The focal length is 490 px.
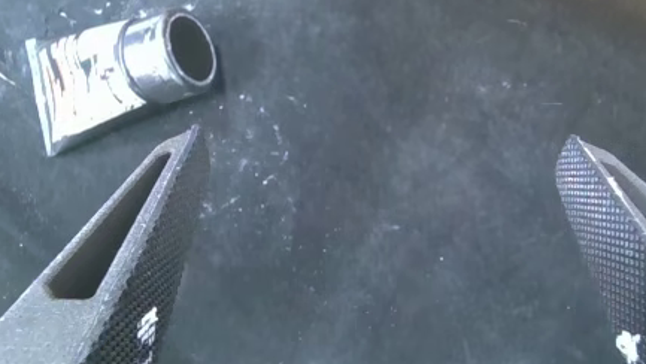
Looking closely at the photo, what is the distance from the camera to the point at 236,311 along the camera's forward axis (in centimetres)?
29.8

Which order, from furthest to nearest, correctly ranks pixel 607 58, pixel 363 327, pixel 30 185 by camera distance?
pixel 30 185
pixel 363 327
pixel 607 58

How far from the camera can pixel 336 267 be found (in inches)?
11.11

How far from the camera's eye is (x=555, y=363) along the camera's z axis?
255 mm

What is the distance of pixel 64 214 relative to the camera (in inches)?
12.66

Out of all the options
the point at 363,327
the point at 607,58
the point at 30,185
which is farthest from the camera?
the point at 30,185

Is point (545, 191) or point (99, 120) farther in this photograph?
point (99, 120)

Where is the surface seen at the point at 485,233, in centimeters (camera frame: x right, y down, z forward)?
(8.9, 2.8, 26.1)

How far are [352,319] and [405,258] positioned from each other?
0.155 ft

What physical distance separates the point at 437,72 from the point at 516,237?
3.92 inches

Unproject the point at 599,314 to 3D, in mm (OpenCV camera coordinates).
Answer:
(146, 70, 248)

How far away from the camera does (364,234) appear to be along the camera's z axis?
0.277m

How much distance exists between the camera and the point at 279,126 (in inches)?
11.29

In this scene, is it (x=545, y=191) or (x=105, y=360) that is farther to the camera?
(x=545, y=191)

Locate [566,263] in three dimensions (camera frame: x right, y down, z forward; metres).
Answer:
(0.129, 0.043, 0.251)

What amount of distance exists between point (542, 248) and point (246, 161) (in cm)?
17.4

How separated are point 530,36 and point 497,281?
0.132 metres

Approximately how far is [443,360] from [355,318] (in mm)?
54

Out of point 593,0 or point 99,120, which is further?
point 99,120

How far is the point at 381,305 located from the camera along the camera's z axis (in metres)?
0.277

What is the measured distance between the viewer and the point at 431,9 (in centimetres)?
26.2

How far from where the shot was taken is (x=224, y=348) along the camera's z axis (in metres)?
0.301

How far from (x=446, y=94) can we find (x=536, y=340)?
0.466 ft
